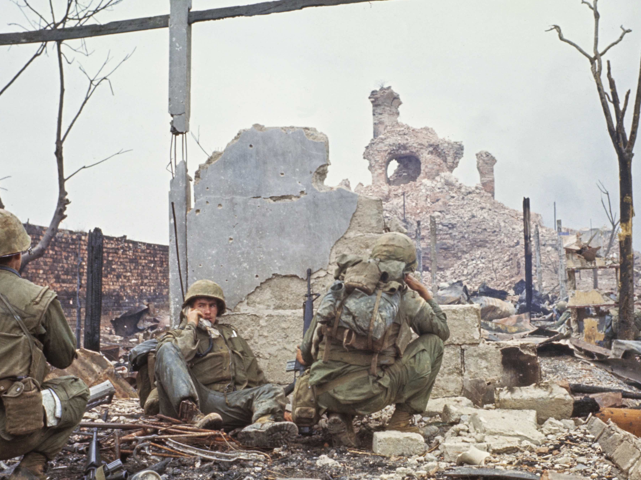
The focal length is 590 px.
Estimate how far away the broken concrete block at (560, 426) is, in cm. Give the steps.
Edges: (541, 427), (575, 424)
Actual span ≈ 24.6 cm
Span in the image = √((575 - 541)² + (427 - 424)²) = 34 px
Distance = focal length × actual span / span in the image = 590 × 24.6 / 34 = 426.9 cm
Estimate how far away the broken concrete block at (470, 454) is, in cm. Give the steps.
Edges: (458, 455), (489, 456)
Actual span ≈ 18.3 cm
Span in the image = √((489 - 458)² + (456 - 455)²) = 31 px
Distance = focal length × actual span / span in the image = 590 × 18.3 / 31 = 348.3 cm
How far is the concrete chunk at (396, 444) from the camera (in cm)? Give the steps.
Edges: (372, 443), (426, 443)
Actual span ≈ 34.2 cm
Span in the image = 426 - 372 = 54 px
Distance = focal length × actual span / span in the image = 590 × 34.2 / 54 = 373.7 cm
